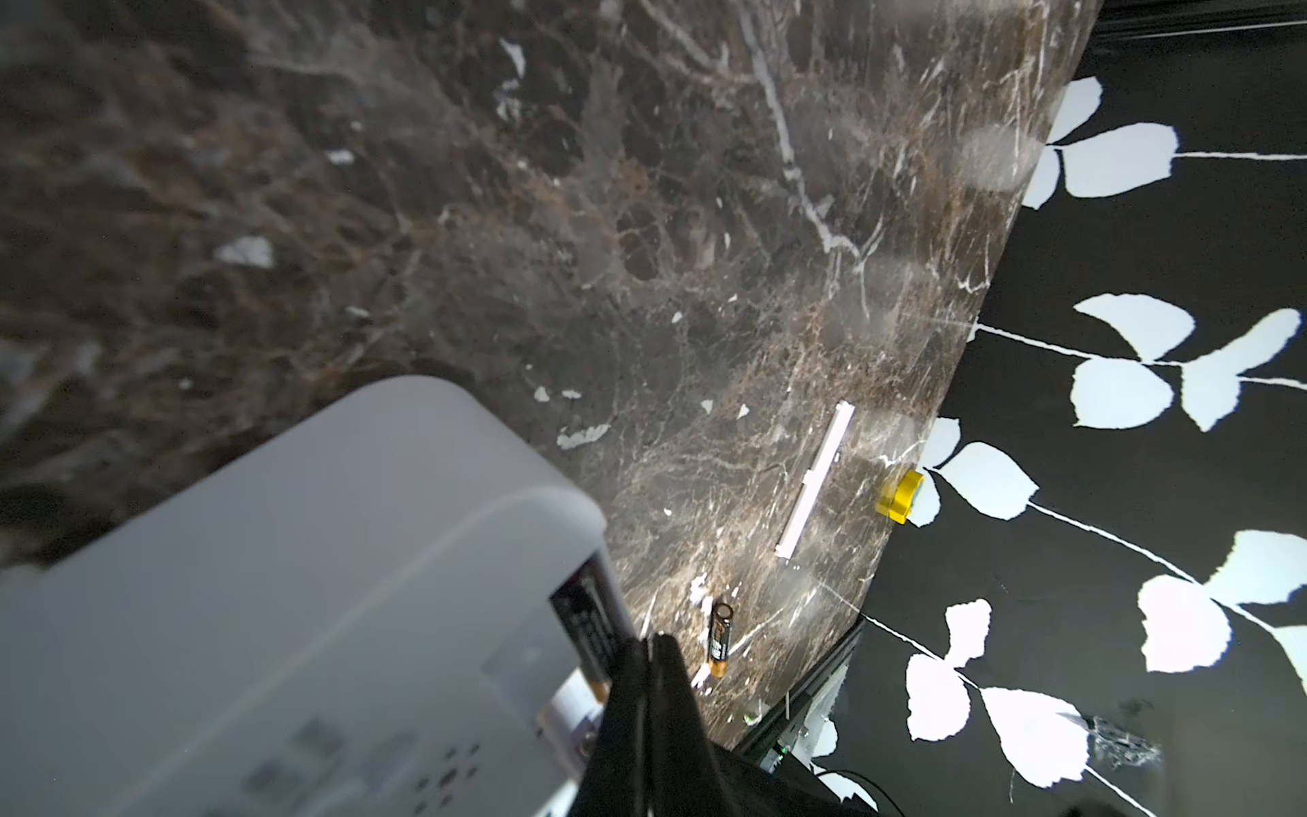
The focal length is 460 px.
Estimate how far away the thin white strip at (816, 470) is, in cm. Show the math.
Real size ≈ 9.7 cm
Opposite edges: (779, 557), (847, 402)
Apparent size = √((847 − 779)² + (557 − 402)²) = 169 px
Distance = focal length × real size / apparent size = 460 × 9.7 / 169 = 26.4 cm
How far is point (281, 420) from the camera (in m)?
0.08
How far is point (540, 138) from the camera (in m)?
0.09
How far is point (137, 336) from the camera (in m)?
0.06
